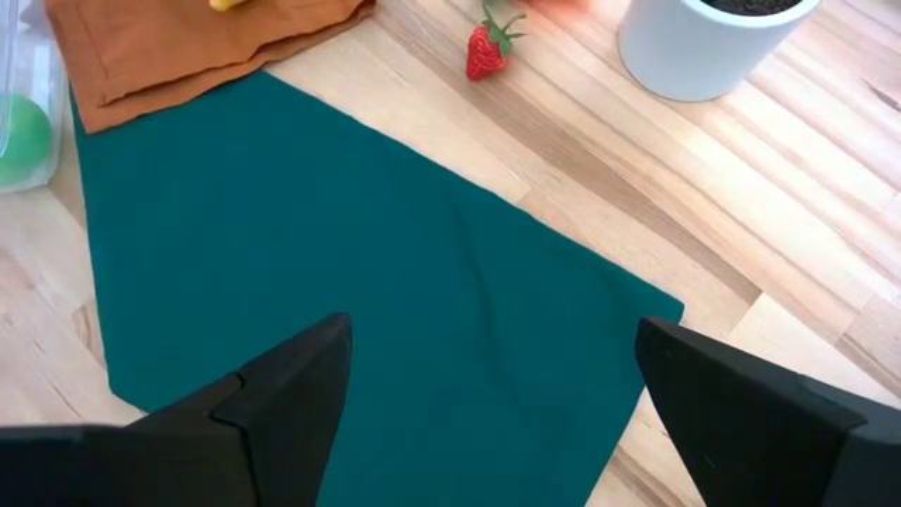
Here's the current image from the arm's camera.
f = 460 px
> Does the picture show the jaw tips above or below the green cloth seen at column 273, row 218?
In the picture, the jaw tips are below the green cloth seen at column 273, row 218.
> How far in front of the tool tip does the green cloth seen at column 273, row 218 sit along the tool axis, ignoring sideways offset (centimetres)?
The green cloth seen at column 273, row 218 is 20.0 centimetres ahead.
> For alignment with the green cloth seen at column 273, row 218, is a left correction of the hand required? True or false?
True
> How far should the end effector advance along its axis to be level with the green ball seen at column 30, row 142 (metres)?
0.210 metres along the approach axis.
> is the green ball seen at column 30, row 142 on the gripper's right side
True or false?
False
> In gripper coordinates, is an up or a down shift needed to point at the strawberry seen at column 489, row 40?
The gripper should go up.
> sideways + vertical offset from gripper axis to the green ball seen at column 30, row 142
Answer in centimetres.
Shift 28.5 centimetres left and 2.1 centimetres up.
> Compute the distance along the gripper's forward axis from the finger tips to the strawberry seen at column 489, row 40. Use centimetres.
About 23.8 centimetres.
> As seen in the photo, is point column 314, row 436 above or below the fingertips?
Point column 314, row 436 appears below the fingertips in the photo.
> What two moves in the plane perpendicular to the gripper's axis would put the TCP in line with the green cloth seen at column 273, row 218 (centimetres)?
Move 12.7 centimetres left and 2.8 centimetres down.
